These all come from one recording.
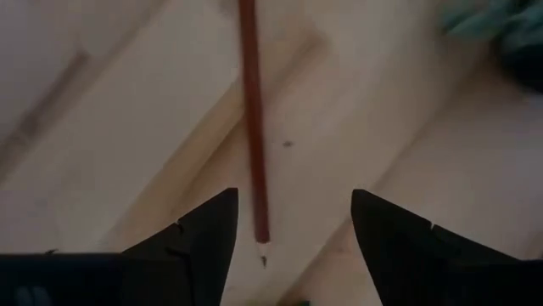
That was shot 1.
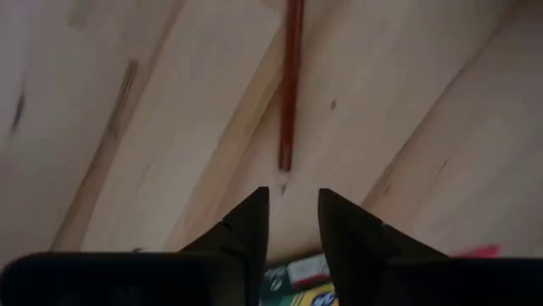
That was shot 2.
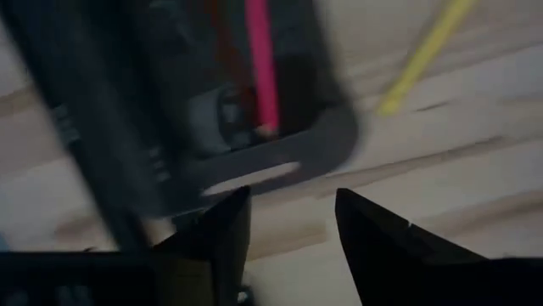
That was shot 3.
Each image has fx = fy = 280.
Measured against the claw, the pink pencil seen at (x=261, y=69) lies left.
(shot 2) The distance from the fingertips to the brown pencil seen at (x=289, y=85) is 62 millimetres.
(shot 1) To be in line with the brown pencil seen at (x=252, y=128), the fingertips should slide 20 millimetres to the left.
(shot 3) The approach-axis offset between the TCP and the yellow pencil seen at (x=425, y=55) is 116 millimetres.
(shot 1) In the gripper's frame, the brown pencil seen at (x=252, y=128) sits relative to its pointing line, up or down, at 23 millimetres up.
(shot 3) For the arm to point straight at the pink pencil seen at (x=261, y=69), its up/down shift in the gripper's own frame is 46 millimetres up.
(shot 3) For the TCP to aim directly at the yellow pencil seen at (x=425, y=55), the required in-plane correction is 101 millimetres to the right and 56 millimetres up.
